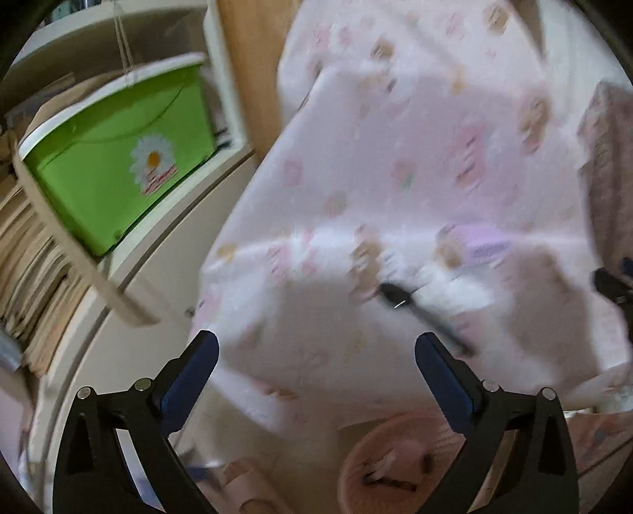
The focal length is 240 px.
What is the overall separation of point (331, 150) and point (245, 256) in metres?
0.159

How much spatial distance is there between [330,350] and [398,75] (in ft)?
0.828

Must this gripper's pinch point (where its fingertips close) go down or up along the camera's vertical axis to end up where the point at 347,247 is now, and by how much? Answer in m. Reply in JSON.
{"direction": "up", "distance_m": 0.054}

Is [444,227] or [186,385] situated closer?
[186,385]

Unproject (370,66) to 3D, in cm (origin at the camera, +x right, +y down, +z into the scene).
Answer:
(4.9, -17.6, 15.9)

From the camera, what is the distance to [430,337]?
3.83 inches

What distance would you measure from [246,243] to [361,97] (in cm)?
20.5

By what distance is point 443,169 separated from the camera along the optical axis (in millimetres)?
215

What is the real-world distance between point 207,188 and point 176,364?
1.587 feet

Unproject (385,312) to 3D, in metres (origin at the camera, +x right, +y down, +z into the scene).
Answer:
(0.064, 0.045, 0.214)

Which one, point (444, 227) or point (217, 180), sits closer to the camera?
point (444, 227)

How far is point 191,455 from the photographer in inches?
17.12

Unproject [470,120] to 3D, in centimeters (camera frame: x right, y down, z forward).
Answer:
(15.3, -14.1, 17.1)

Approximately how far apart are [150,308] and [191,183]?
26.6 centimetres

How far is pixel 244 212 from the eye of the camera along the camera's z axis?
9.85 inches

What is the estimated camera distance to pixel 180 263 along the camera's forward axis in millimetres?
433

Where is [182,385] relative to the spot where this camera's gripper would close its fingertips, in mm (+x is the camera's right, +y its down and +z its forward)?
(-47, 9, -61)

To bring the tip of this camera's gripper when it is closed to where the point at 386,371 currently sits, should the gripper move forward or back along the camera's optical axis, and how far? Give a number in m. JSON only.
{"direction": "forward", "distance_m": 0.046}

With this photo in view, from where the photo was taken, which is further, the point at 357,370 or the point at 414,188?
the point at 414,188

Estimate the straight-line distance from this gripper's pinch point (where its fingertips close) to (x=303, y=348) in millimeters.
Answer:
82

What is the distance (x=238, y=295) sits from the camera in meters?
0.251

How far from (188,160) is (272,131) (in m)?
0.308

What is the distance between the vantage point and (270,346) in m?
0.207

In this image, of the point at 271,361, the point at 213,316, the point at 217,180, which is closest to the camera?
the point at 271,361

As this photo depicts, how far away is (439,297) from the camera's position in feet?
0.701

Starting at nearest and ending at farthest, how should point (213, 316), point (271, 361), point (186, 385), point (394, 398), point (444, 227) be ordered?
1. point (186, 385)
2. point (394, 398)
3. point (271, 361)
4. point (213, 316)
5. point (444, 227)

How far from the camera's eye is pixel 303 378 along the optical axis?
184 millimetres
